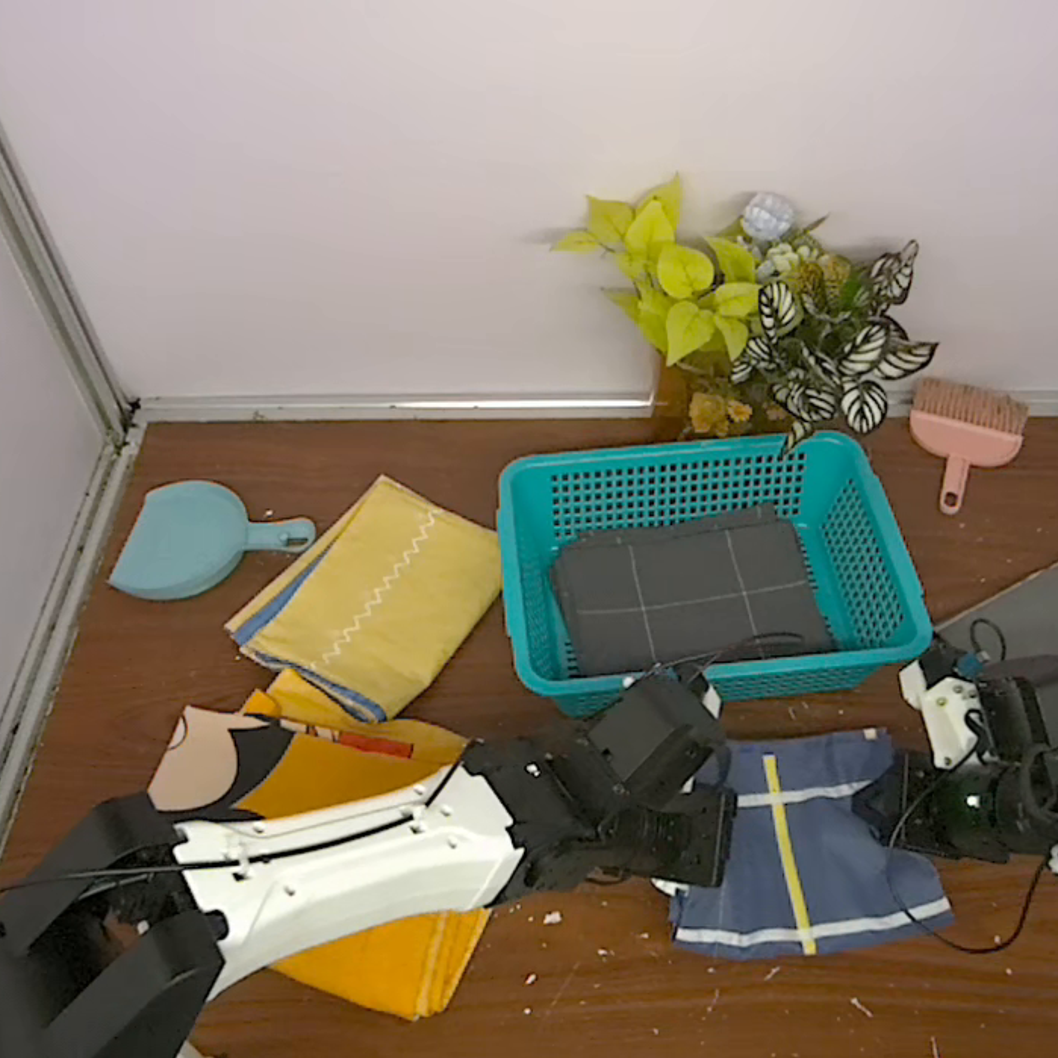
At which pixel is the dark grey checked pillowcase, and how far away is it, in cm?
(730, 585), 106.2 cm
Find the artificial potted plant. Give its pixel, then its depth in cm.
(734, 360), 92.6 cm
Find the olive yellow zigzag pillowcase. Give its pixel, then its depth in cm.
(365, 612), 105.1 cm
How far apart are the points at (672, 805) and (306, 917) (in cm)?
26.8
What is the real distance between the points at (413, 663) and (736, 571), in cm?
32.1
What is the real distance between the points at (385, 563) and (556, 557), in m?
0.169
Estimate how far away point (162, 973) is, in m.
0.426
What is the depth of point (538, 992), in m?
0.840
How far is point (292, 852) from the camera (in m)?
0.496
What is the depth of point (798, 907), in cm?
82.6
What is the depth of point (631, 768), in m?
0.639
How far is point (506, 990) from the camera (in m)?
0.842
